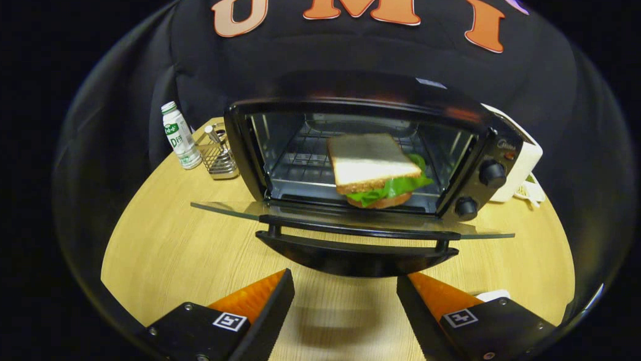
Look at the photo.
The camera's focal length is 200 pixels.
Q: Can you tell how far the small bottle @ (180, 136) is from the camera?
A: 0.332 m.
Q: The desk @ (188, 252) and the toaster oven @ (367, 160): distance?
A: 0.290 m.
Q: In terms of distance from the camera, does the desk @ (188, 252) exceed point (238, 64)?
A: No.
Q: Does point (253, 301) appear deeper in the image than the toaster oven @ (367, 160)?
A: No.
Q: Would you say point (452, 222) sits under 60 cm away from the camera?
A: Yes.
